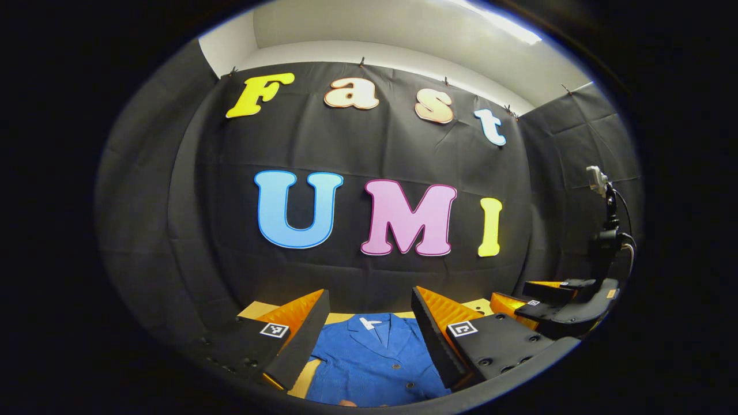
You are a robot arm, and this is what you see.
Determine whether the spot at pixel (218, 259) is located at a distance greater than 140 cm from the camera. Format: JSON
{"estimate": false}
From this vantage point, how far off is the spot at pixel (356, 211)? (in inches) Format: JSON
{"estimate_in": 25.8}
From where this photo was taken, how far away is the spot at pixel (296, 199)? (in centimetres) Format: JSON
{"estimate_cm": 61.8}
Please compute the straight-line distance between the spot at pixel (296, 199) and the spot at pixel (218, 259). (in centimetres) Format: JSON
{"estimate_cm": 50.0}
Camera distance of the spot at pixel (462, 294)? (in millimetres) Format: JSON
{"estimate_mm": 698}
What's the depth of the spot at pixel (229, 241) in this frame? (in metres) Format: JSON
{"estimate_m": 0.588}
